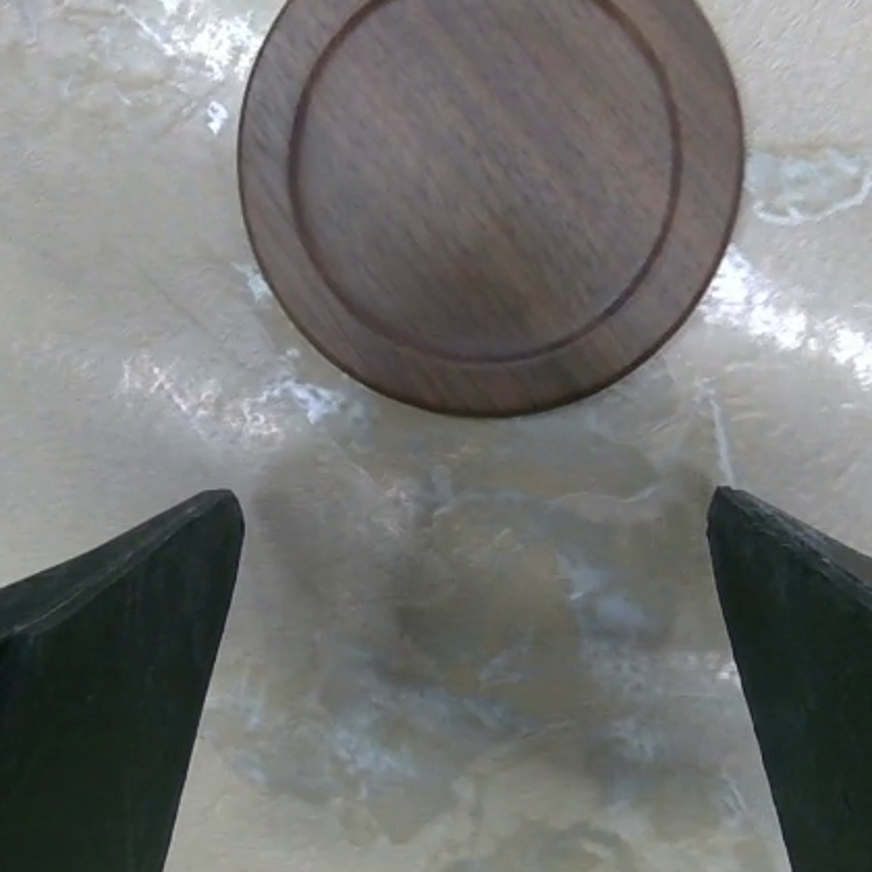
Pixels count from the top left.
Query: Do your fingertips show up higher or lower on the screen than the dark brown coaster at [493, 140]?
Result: lower
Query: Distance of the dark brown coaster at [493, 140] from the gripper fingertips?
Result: ~6.8 cm
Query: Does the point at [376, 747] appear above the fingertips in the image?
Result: no
